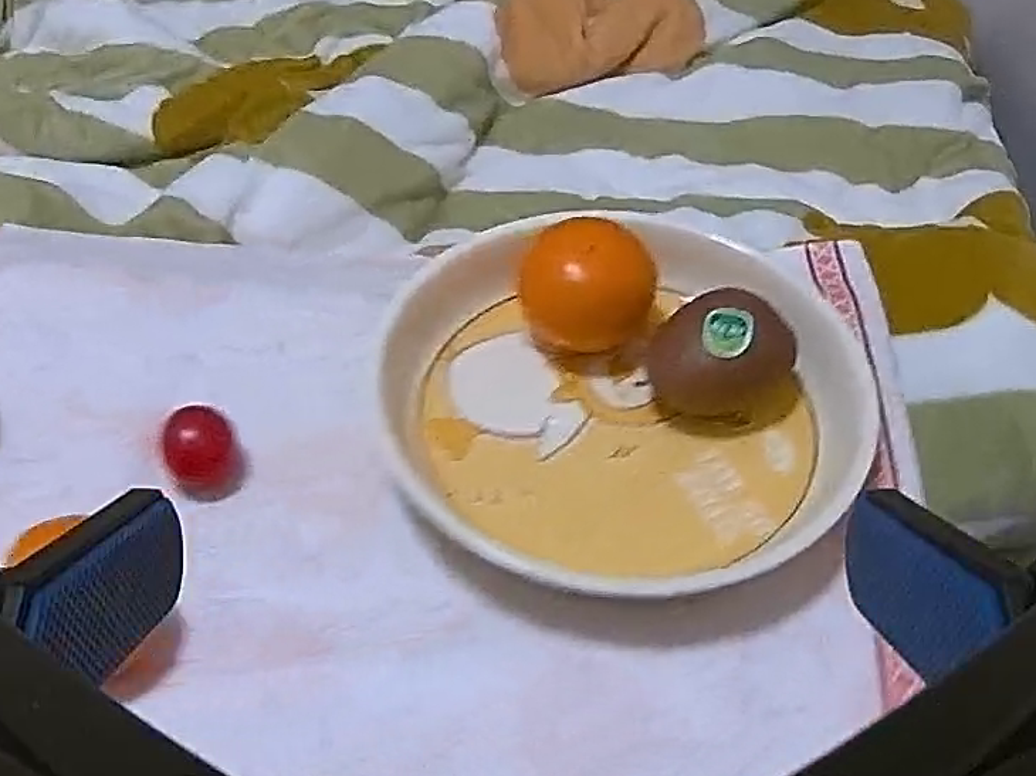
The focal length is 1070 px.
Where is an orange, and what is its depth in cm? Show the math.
Pixel: (589, 277)
Edges: (518, 285), (656, 285)
Size in the image = 656 - 518 = 138 px
Physical size ≈ 5.7 cm
Depth = focal length * physical size / size in the image = 1070 * 5.7 / 138 = 44.2 cm
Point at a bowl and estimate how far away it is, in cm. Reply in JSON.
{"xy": [471, 277], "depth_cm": 46.4}
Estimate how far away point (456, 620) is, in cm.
36.0
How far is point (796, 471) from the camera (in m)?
0.408
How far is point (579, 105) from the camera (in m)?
0.971
